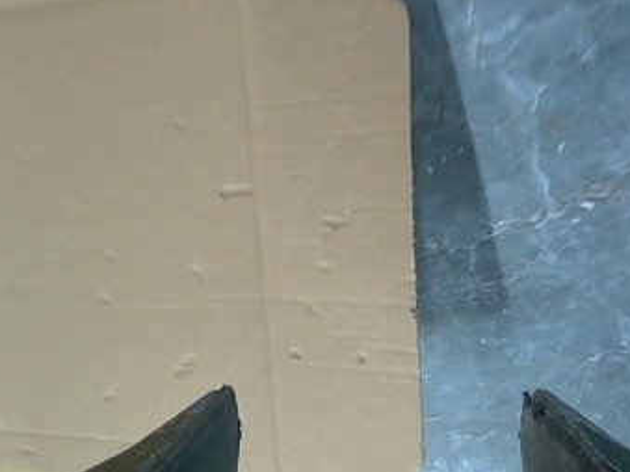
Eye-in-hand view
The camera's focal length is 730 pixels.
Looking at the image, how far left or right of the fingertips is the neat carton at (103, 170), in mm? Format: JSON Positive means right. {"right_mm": -103}
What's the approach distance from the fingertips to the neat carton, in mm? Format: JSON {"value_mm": 134}
